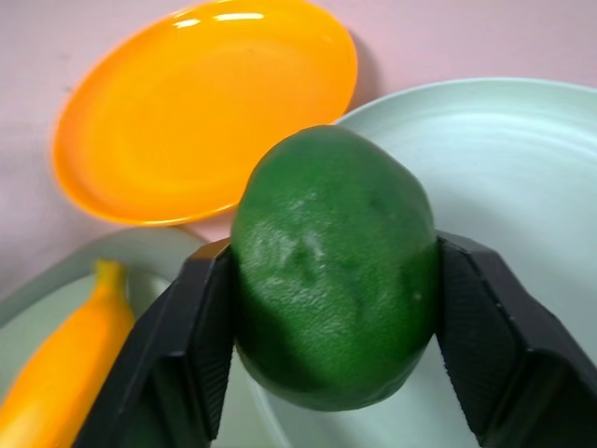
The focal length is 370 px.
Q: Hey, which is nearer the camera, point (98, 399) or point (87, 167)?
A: The nearer to the camera, of point (98, 399) and point (87, 167), is point (98, 399).
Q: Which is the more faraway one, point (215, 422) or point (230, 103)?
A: Measured from the camera, the farther of point (215, 422) and point (230, 103) is point (230, 103).
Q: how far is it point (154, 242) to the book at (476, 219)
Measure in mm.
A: I can't tell, because I don't see any book.
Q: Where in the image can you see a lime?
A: (335, 265)
